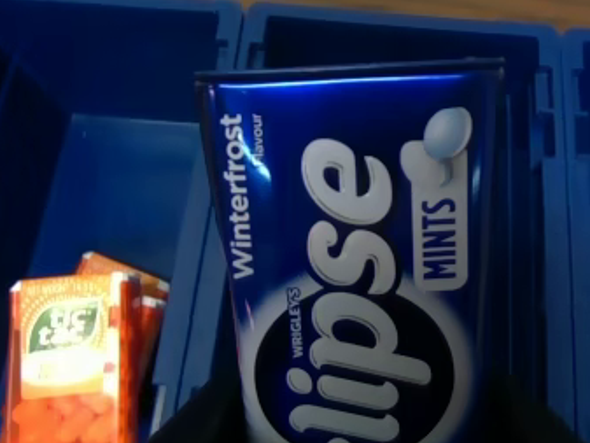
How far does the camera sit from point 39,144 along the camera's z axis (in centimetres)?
23.9

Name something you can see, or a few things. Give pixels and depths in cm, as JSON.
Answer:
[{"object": "blue mint pack", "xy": [351, 310], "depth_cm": 7.2}, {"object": "orange candy box", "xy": [70, 380], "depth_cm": 19.1}]

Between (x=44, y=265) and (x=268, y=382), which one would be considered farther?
(x=44, y=265)

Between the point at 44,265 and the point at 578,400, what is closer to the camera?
the point at 578,400

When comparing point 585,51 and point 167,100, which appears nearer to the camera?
point 585,51

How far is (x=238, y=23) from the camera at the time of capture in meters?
0.183

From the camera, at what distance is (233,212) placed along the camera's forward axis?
0.072 metres

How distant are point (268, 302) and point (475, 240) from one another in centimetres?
2.7

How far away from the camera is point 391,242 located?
7.0 centimetres

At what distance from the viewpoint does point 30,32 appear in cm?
20.5

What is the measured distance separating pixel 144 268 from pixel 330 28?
12.2cm

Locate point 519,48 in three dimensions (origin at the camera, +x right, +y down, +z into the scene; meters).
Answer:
(0.072, -0.056, 0.173)

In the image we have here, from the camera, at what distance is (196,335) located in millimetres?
155

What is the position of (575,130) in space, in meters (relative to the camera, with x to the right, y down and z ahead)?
(0.084, -0.027, 0.161)

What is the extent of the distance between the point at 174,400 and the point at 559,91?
0.138 m

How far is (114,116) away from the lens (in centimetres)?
25.7

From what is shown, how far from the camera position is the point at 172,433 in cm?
7.2
